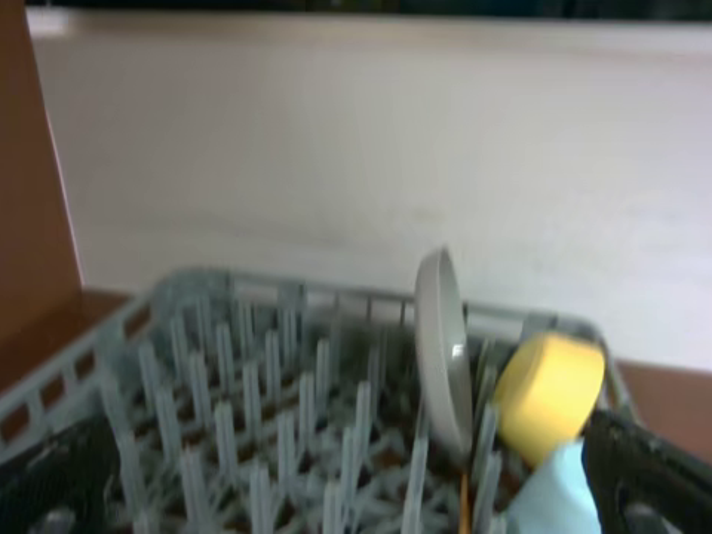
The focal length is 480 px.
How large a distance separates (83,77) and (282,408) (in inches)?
19.25

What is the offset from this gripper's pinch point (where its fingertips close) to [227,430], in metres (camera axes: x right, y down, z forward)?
(-0.109, 0.107, 0.316)

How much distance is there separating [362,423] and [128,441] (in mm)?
206

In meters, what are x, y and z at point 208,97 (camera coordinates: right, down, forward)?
(-0.181, -0.208, 0.588)

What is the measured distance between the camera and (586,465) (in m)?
0.094

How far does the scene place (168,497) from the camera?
0.387 metres

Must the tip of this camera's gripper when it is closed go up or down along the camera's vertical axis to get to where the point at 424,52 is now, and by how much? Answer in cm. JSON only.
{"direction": "up", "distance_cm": 26.5}

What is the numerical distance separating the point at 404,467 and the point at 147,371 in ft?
0.881

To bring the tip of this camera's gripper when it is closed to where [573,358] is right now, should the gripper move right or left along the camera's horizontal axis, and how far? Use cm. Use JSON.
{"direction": "right", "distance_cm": 17.5}

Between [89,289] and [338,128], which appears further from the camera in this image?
[89,289]

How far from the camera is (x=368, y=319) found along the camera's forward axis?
570mm

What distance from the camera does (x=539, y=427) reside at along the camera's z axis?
0.384 meters

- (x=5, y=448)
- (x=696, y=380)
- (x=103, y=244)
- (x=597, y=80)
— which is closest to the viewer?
(x=5, y=448)

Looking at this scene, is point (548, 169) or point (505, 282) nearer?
point (548, 169)

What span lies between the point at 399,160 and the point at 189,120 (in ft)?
0.892

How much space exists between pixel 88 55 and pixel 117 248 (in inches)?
10.45

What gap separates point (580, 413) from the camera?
36.9cm

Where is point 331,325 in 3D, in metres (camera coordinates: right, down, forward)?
(-0.030, 0.071, 0.584)

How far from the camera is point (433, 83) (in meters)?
0.530

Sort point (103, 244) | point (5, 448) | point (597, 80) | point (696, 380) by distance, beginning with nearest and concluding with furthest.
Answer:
point (5, 448)
point (597, 80)
point (696, 380)
point (103, 244)

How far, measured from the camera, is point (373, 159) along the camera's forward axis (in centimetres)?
58.0

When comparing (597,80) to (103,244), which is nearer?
(597,80)

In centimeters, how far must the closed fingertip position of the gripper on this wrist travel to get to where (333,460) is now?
36.5

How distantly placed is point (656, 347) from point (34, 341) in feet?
2.618

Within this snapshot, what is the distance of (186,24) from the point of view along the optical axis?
556mm

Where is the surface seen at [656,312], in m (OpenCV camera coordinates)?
(0.371, 0.056, 0.591)

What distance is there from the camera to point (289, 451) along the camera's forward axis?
0.411m
